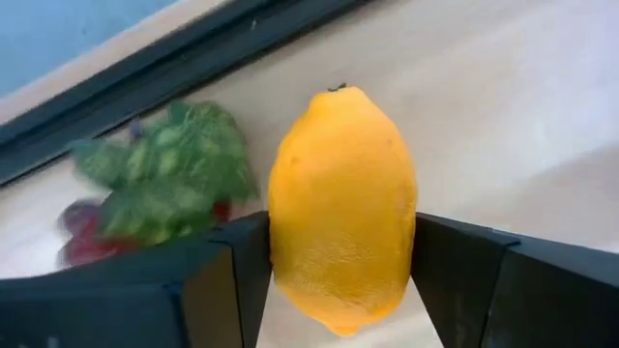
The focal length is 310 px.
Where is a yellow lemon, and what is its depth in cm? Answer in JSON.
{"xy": [342, 208], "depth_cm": 8.5}
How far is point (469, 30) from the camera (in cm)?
13.0
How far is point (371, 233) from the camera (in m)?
0.087
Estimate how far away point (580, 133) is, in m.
0.136
